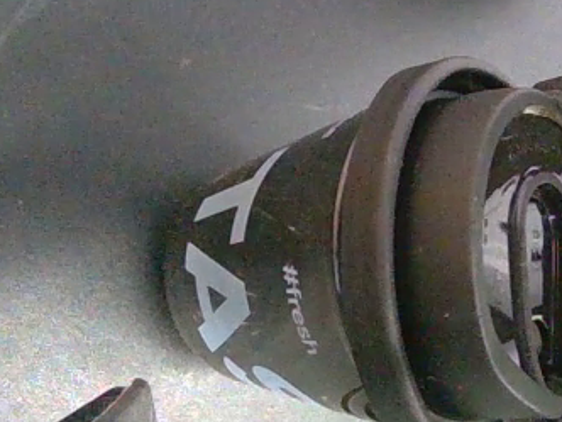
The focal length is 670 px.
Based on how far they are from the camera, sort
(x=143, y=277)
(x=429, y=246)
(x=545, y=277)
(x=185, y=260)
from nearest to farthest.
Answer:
(x=429, y=246) → (x=545, y=277) → (x=185, y=260) → (x=143, y=277)

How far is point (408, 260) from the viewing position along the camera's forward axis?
113mm

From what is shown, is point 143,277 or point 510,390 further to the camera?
point 143,277

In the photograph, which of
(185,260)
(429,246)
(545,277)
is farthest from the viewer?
(185,260)

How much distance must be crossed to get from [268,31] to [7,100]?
8.7 centimetres

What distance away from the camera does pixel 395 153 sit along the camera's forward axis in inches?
4.41

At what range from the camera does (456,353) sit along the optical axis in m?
0.111

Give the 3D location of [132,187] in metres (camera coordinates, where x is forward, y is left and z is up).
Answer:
(0.195, 0.041, 0.007)

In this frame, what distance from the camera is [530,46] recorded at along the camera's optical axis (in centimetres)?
32.8

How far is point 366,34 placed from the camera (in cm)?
25.4

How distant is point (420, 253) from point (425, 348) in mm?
17

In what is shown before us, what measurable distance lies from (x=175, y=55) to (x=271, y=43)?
37 mm

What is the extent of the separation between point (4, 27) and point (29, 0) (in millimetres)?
10

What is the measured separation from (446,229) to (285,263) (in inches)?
1.41

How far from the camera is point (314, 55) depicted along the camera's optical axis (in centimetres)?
23.8

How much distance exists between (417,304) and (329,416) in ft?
0.447

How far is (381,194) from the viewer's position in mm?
110

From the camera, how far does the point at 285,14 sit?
9.05 inches

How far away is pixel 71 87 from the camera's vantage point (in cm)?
18.5

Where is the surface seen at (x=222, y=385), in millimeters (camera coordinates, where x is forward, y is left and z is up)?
(211, 17, -54)

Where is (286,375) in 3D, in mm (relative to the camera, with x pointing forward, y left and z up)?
(148, -2, -36)

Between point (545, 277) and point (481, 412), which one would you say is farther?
point (545, 277)
